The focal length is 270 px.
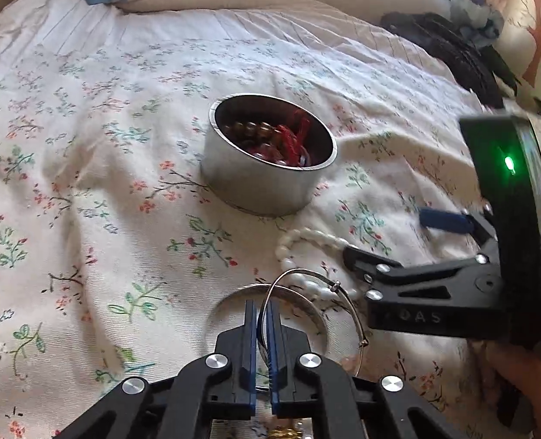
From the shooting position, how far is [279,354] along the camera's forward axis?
81mm

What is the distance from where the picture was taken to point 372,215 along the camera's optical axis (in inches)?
8.31

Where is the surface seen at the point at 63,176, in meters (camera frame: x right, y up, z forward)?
(-0.179, 0.042, 0.181)

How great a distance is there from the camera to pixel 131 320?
0.350 ft

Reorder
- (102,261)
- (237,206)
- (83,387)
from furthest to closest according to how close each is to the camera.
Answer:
(237,206), (102,261), (83,387)

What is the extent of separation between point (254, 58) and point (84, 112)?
280mm

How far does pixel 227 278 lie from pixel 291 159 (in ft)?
0.336

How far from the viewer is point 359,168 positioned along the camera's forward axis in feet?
0.828

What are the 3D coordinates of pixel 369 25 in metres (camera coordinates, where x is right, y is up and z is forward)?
(0.329, 0.642, 0.661)

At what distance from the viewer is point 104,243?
5.33 inches

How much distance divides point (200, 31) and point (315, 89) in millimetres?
371

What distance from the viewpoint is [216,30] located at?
493 mm

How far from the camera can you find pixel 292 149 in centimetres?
20.2

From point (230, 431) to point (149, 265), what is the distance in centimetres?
10.3

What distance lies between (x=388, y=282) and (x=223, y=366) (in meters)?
0.103

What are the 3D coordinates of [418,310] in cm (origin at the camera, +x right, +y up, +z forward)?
(7.0, -4.1, 10.6)

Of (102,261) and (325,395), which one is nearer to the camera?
(325,395)

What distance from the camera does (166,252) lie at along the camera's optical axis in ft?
0.496

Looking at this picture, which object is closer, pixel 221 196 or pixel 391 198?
pixel 221 196

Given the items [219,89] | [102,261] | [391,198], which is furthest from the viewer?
[219,89]

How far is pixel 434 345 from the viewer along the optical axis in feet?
0.432

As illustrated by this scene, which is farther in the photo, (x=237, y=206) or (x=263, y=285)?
(x=237, y=206)

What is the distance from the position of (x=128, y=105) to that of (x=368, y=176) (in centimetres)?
25.5
